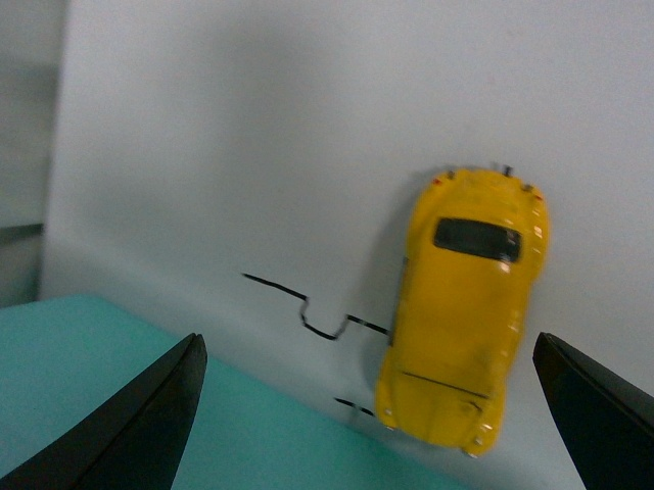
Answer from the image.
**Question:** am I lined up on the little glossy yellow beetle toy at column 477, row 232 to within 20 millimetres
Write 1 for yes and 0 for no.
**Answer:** 0

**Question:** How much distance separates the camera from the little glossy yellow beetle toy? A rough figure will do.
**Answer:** approx. 130 millimetres

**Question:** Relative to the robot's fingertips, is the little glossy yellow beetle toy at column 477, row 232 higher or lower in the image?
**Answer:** higher

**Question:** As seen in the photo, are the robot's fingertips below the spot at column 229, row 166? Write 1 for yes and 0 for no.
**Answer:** 1

